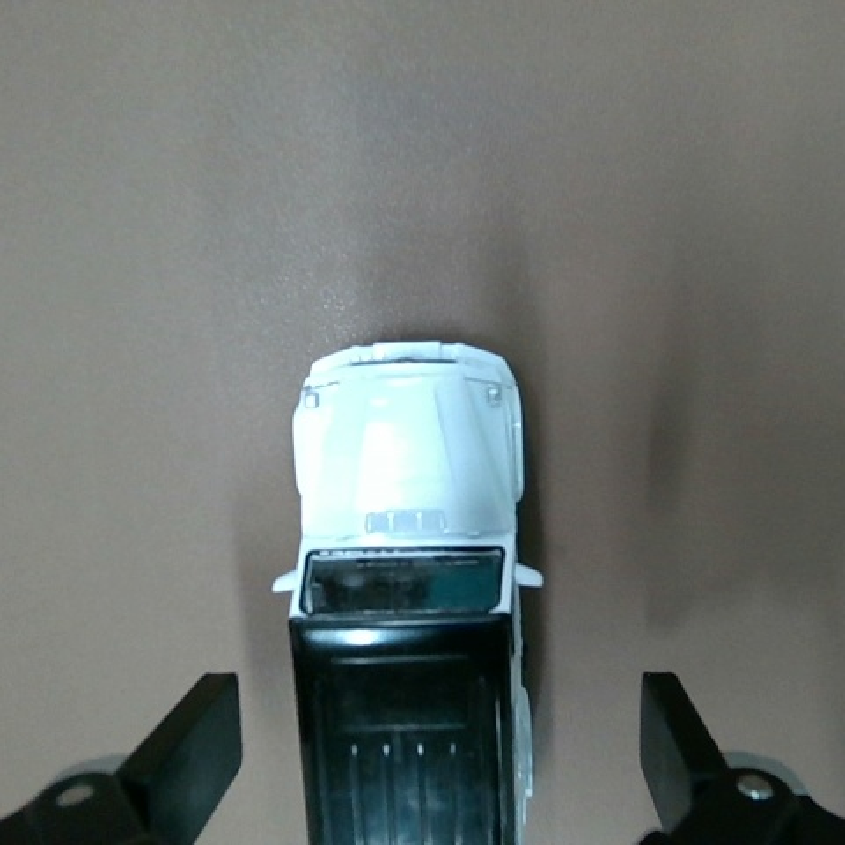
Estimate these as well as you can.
Input: What planar move lines the claw up with the toy car, no forward motion?
[1] 1cm to the left, 3cm up
[2] 1cm to the left, 3cm down
Output: 1
Input: Camera distance of the toy car?
[1] 14cm
[2] 7cm
Output: 1
